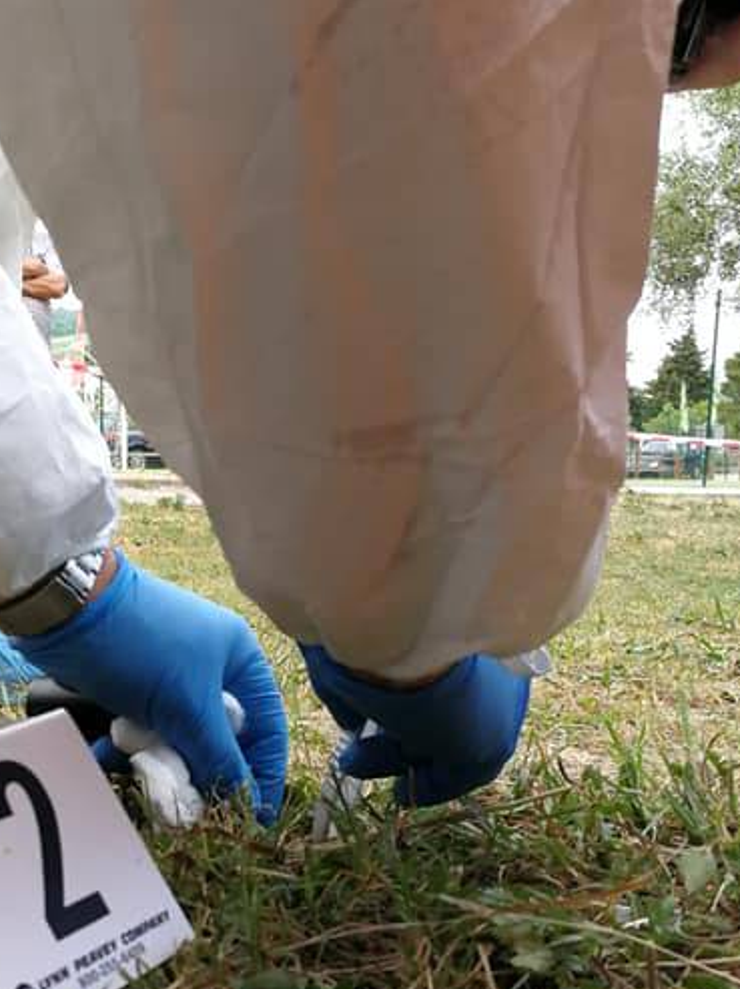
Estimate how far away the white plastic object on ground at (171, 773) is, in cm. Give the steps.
Edges: (226, 692), (163, 827)
Actual size: about 10.6 cm
Size in the image = sqrt((226 - 163)^2 + (827 - 692)^2) = 149 px
Focal length: about 1530 px
Depth = focal length * actual size / size in the image = 1530 * 10.6 / 149 = 108.8 cm
